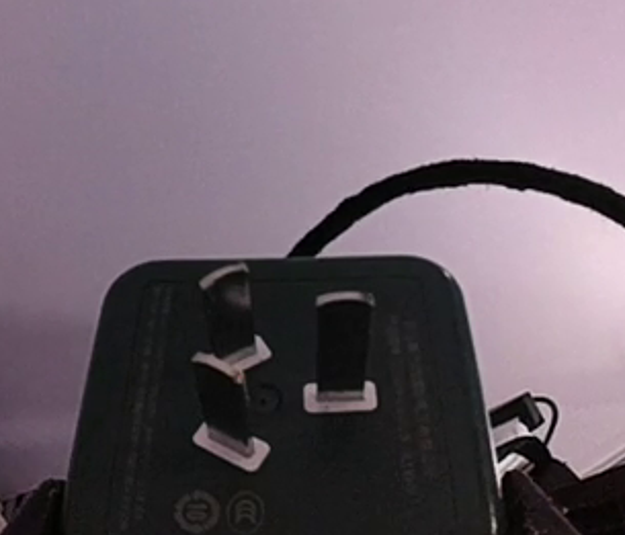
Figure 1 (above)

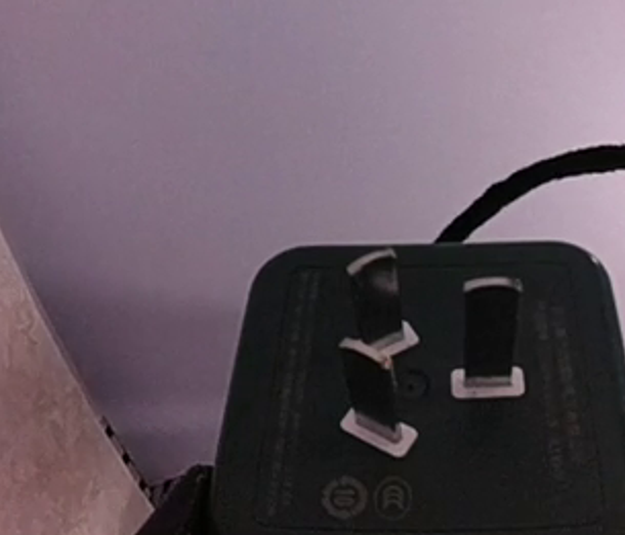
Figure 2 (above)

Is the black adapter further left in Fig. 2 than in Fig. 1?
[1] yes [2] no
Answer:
2
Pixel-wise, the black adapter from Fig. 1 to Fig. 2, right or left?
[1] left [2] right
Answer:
2
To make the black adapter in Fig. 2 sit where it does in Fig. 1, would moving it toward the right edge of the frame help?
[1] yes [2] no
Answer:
2
